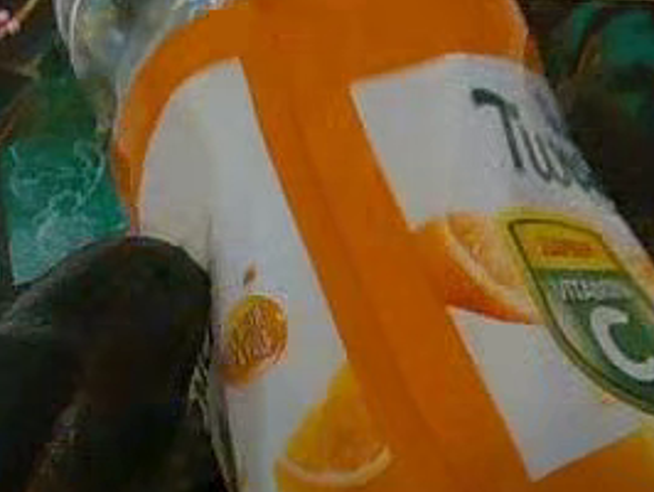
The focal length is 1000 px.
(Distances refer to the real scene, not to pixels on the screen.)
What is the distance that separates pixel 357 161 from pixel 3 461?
0.046m

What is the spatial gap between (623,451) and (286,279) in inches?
1.41

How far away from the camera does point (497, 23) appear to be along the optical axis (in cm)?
11.8

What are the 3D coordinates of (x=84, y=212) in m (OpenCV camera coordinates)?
(-0.035, -0.005, 0.151)

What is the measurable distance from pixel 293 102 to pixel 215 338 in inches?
1.02

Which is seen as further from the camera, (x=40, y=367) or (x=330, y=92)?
(x=330, y=92)

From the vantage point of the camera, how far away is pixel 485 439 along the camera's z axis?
0.267 ft

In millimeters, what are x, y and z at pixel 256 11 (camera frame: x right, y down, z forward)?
(-8, -27, 114)

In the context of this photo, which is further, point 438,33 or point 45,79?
point 45,79

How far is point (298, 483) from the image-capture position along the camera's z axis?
8.7cm

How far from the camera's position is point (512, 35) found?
120 mm

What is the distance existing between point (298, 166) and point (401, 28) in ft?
0.069

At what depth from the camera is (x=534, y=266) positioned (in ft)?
0.314

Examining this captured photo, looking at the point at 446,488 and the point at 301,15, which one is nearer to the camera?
the point at 446,488

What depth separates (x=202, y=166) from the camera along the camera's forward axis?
4.32 inches

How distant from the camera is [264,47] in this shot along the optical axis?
11.1cm

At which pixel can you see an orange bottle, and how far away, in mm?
(470, 431), 82 mm

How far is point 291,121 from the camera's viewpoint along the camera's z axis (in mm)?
106
